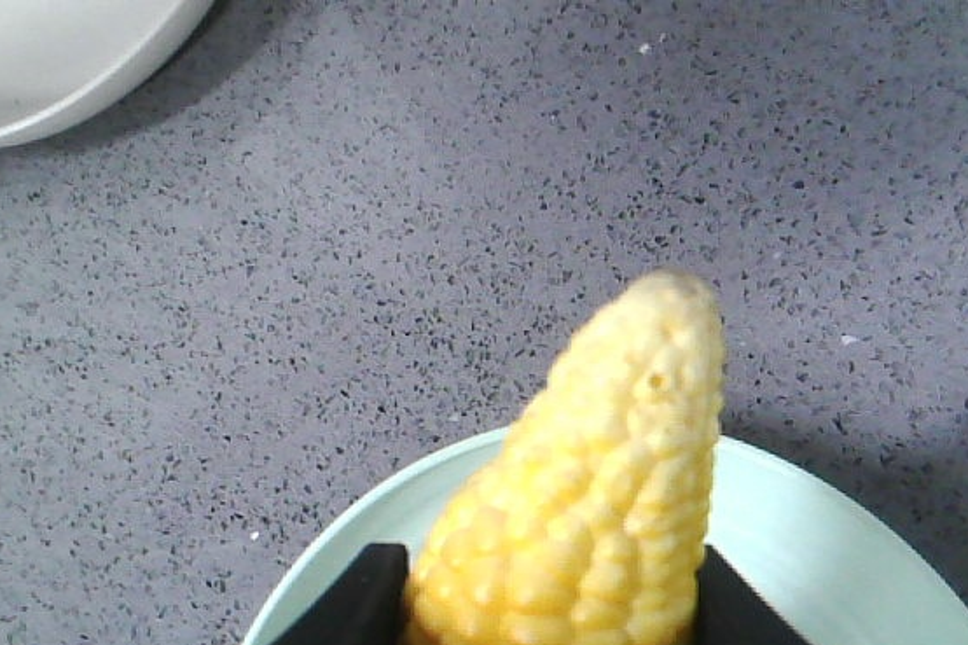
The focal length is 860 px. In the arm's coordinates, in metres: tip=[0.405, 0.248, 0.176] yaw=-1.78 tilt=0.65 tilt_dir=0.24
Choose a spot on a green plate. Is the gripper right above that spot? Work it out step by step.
Green plate: at (829, 567)
Where the gripper would land: (545, 604)
Gap right in the picture ~ 0.039 m
Gap up in the picture ~ 0.007 m
Picture right, in the arm's axes = (cos(yaw), sin(yaw)) = (cos(-1.78), sin(-1.78)) = (-0.208, -0.978)
Picture up, in the arm's axes = (-sin(yaw), cos(yaw)) = (0.978, -0.208)
Move = gap right * picture right + gap up * picture up = 0.039 * (-0.208, -0.978) + 0.007 * (0.978, -0.208) = (-0.001, -0.040) m
Goal = tip + move = (0.405, 0.248) + (-0.001, -0.040) = (0.404, 0.208) m
Length of the move = sqrt((-0.001)**2 + (-0.040)**2) = 0.040 m
Lined up (within 0.02 m)? 0.040 >= 0.02, so no
